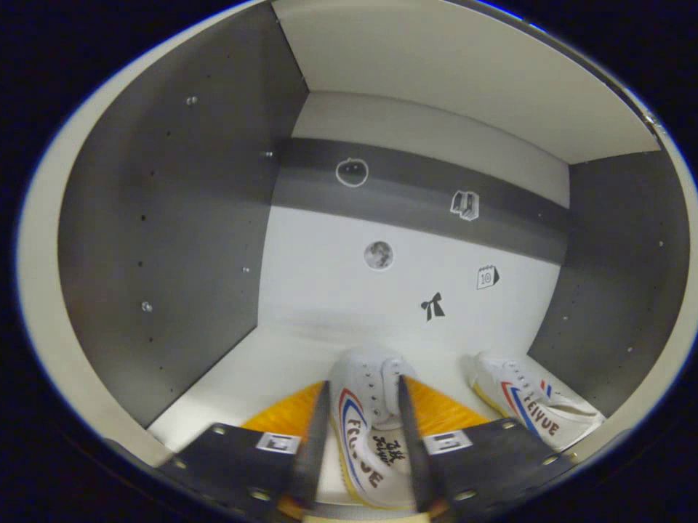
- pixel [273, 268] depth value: 12in
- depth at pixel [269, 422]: 3in
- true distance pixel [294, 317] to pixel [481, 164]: 14in
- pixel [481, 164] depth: 10in
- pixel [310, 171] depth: 11in
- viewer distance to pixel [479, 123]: 10in
